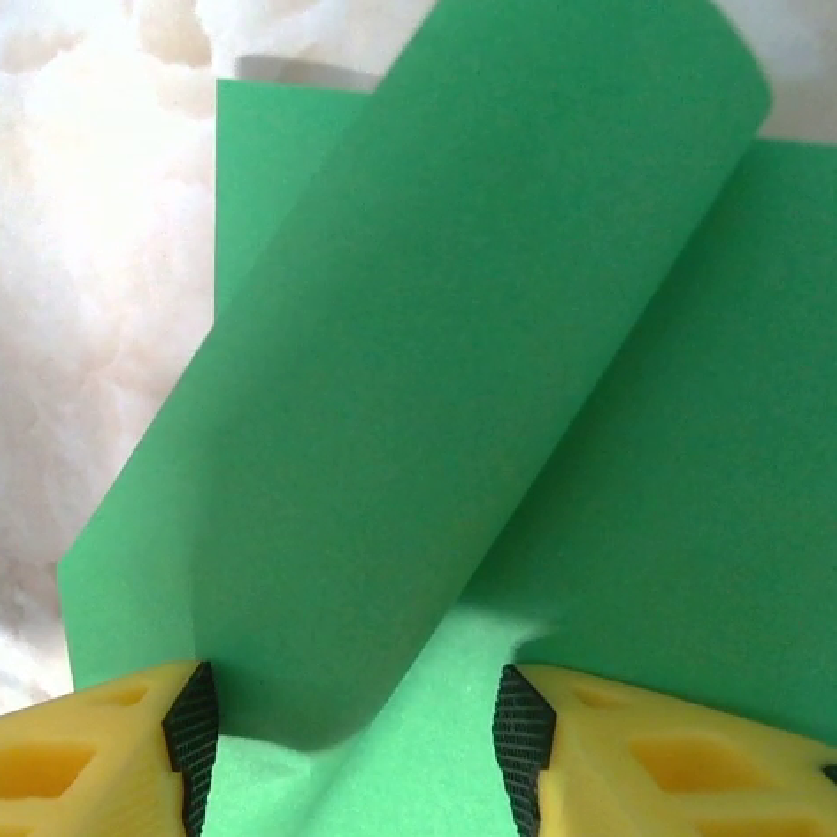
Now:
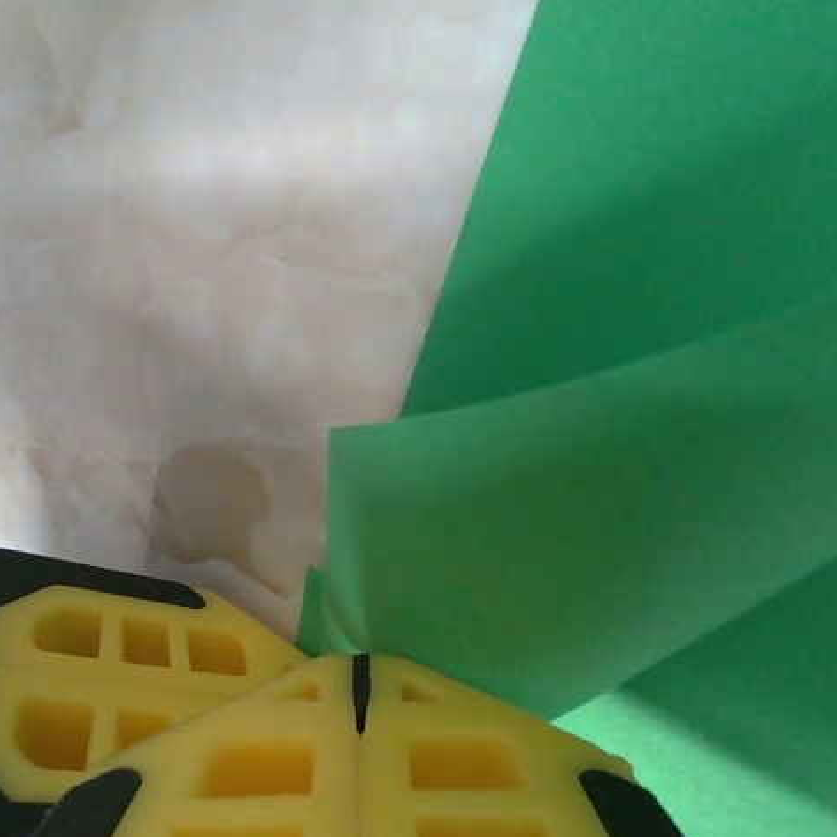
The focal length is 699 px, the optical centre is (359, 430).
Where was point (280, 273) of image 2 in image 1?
[120, 397]
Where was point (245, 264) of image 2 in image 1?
[94, 391]
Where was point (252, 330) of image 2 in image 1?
[110, 446]
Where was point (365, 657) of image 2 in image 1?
on the gripper
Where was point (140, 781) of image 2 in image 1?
on the gripper
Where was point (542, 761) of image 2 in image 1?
on the gripper
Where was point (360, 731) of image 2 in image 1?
on the gripper
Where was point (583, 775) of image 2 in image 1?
on the gripper
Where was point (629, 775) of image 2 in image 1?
on the gripper
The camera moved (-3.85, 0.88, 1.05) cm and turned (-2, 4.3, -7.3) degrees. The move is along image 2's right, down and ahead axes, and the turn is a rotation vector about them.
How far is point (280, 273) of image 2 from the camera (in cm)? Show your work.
Match in image 1: (120, 397)
Lens distortion: small
Corrected for the turn = (120, 397) rotated by (2, -4.3, 7.3) degrees = (67, 337)
Parallax in x = 67 - 280 = -213 px
Pixels from centre = 67 - 359 = -292 px
Depth = (focal length · move right - pixels from centre · move ahead) / parallax = (699 · (-3.85) - (-292) · 1.05) / (-213) = (-2691.15 - (-306.6)) / (-213) = -2384.55 / (-213) = 11.2 cm
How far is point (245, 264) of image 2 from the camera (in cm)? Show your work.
Match in image 1: (94, 391)
Lens distortion: small
Corrected for the turn = (94, 391) rotated by (2, -4.3, 7.3) degrees = (40, 327)
Parallax in x = 40 - 245 = -205 px
Pixels from centre = 40 - 359 = -319 px
Depth = (focal length · move right - pixels from centre · move ahead) / parallax = (699 · (-3.85) - (-319) · 1.05) / (-205) = (-2691.15 - (-334.95)) / (-205) = -2356.2 / (-205) = 11.5 cm
